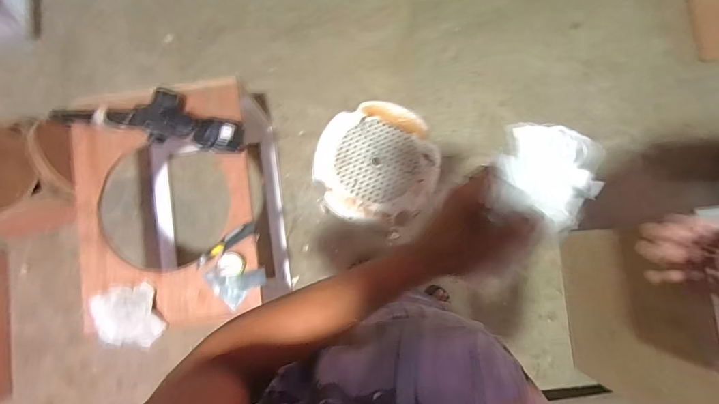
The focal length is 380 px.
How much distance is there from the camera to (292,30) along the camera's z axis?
147.9cm

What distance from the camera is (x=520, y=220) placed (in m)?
0.335

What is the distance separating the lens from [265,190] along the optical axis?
138.5 centimetres

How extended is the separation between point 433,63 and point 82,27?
1.377 meters

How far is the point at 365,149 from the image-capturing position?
0.975 m

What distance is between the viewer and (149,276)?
98.0 centimetres

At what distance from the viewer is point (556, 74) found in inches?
57.23

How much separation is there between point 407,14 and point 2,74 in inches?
59.56

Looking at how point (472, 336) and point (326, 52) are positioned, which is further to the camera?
point (326, 52)

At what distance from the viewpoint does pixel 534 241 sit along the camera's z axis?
338mm

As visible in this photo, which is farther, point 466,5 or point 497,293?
point 466,5

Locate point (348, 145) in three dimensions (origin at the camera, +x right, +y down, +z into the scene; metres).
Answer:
(-0.029, -0.144, 0.974)

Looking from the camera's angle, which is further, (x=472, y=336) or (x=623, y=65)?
(x=623, y=65)

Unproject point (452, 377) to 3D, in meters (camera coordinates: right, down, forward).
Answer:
(0.076, 0.142, 0.309)

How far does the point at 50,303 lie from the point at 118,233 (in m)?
0.317

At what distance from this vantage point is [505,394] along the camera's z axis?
0.308 meters

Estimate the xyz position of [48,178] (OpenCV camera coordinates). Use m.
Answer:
(-0.985, -0.075, 1.206)

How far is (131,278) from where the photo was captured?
982 millimetres

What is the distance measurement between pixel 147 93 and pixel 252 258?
0.493 metres

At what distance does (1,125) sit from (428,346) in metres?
1.561

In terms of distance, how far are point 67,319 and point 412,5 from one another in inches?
67.90
